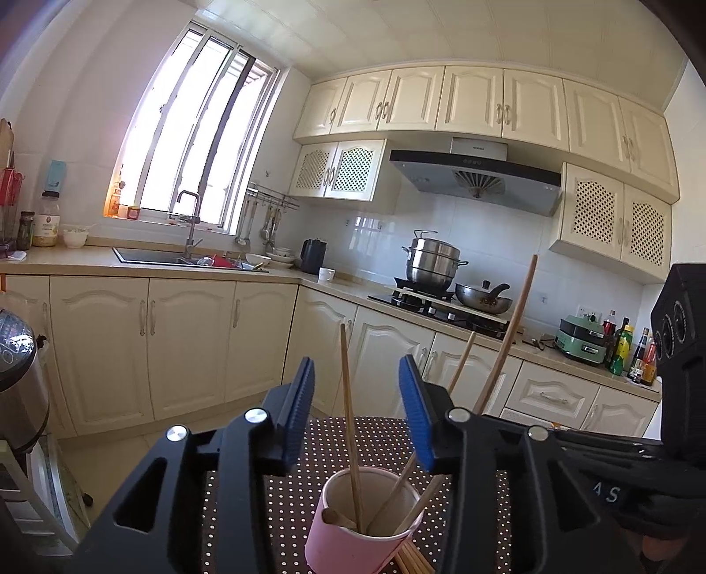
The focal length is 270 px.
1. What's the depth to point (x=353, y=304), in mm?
1321
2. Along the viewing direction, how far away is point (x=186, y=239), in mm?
1393
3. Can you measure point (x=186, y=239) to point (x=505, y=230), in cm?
195.9
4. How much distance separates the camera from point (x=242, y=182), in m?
1.654
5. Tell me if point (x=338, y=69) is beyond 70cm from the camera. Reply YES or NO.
YES.
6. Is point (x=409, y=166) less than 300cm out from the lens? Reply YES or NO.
YES.
